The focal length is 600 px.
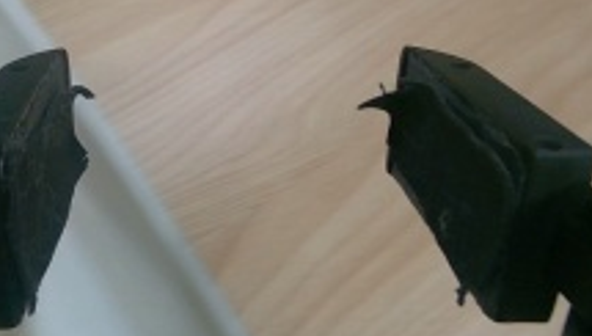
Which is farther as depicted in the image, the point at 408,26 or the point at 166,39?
the point at 408,26

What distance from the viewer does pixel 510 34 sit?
1.046ft

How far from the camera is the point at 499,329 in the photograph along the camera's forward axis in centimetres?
26.1

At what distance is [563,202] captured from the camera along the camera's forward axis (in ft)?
0.266

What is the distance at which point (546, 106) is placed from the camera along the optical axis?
0.308m

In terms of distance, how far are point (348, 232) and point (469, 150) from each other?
17.1 cm

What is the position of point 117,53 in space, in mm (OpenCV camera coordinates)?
(-81, -51, 259)

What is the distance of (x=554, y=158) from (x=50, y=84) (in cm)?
7.2

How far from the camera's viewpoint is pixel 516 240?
83mm

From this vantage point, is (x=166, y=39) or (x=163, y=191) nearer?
(x=163, y=191)

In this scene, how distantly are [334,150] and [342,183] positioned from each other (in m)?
0.015

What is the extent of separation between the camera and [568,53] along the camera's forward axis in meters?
0.324

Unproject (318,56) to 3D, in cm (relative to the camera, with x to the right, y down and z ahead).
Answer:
(1.0, -5.3, 28.6)

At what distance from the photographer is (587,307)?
8.0cm

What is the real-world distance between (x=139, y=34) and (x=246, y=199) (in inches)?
3.59

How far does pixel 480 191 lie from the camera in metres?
0.087

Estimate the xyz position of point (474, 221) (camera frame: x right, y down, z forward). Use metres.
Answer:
(0.024, 0.007, 0.089)

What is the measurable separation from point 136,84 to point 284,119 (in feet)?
0.224

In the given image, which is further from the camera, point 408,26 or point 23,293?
point 408,26

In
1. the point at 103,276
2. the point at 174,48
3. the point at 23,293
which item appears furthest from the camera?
the point at 174,48

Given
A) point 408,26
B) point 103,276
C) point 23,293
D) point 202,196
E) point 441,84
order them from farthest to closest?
point 408,26 > point 202,196 > point 103,276 > point 441,84 > point 23,293

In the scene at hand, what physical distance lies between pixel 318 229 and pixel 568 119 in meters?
0.140

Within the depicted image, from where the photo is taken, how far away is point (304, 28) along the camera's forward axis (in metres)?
0.289
